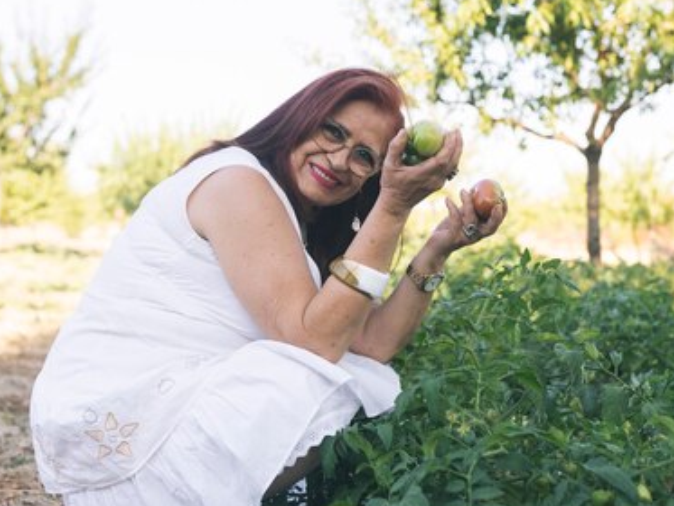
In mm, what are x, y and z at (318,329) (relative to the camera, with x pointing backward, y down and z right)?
(-2158, 181, -42)

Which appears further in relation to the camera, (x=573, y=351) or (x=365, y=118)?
(x=365, y=118)

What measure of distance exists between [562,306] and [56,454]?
147 centimetres

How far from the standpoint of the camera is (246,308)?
7.45 feet

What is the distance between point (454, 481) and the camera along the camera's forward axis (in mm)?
1545

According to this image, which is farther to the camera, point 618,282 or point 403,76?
point 403,76

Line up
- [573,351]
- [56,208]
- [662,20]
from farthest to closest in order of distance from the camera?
[56,208] → [662,20] → [573,351]

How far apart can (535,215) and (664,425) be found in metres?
15.1

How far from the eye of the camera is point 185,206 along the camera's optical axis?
236 cm

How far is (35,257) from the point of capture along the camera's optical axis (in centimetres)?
1848

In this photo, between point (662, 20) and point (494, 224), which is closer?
point (494, 224)

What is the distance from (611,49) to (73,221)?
20.1 m

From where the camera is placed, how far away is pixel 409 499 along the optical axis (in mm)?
1468

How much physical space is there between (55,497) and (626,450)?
2.40 meters

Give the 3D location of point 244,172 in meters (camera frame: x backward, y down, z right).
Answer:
(-2.29, -0.20, -0.23)

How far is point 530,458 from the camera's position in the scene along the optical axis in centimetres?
173

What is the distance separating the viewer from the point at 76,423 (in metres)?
2.22

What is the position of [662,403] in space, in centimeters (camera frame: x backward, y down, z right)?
(-184, 31, 67)

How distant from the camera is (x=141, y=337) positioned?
2.31m

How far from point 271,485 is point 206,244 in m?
0.62

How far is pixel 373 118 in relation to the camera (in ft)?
8.23

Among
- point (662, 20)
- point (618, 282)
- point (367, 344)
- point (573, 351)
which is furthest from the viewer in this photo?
point (662, 20)

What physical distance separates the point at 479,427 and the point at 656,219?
16.0 metres
